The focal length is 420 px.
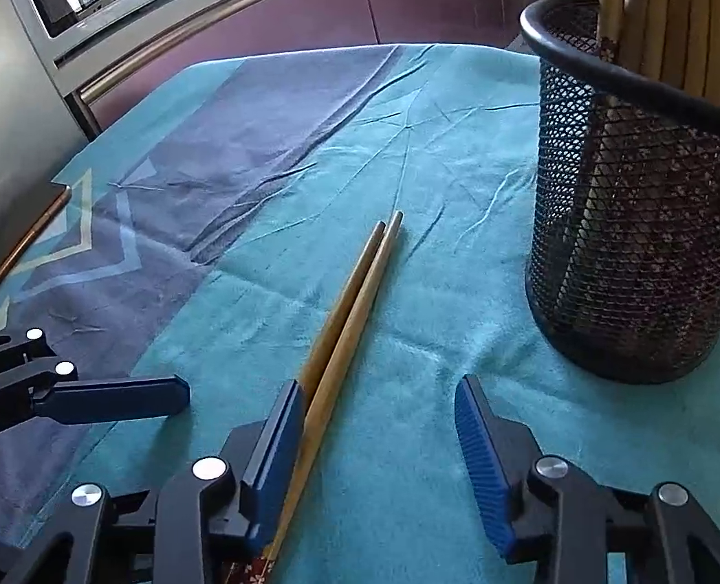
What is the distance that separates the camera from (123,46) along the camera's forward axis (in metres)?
0.479

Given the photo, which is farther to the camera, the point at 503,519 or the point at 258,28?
the point at 258,28

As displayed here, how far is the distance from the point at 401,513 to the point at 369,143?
18.8 cm

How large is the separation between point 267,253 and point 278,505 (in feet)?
0.410

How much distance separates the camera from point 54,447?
14.7 centimetres

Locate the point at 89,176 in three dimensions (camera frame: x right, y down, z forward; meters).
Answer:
(-0.243, -0.102, 0.312)

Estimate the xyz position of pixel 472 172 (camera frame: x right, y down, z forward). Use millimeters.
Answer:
(54, -57, 192)

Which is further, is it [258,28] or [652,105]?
[258,28]

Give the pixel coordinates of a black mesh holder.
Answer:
(663,223)

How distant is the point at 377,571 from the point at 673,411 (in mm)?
103

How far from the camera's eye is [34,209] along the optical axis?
11.66 inches

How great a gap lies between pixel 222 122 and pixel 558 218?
27.2 centimetres

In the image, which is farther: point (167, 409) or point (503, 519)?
point (167, 409)

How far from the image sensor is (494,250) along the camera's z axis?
16.1 cm

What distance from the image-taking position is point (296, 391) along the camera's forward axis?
0.117 meters

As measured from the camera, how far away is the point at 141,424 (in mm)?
147

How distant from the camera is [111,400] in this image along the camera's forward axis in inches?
5.06

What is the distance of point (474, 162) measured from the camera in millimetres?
197
